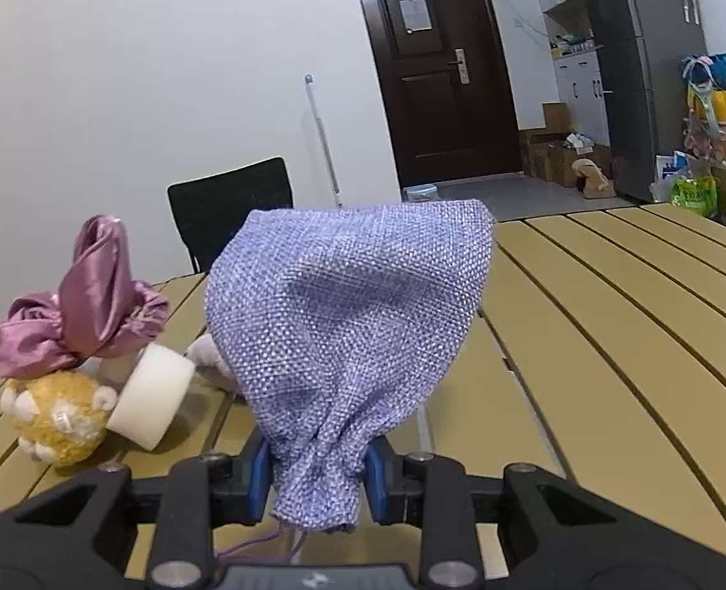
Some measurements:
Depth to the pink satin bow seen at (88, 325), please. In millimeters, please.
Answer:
Estimated at 221 millimeters.
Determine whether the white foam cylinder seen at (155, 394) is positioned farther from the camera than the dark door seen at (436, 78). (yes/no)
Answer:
No
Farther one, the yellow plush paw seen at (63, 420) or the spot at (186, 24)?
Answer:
The spot at (186, 24), it's more distant.
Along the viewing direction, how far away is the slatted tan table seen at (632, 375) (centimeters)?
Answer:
Approximately 23.6 centimeters.
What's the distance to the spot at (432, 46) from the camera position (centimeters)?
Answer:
Close to 356.1 centimeters.
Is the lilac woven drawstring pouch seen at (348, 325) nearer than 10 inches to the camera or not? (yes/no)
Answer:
Yes
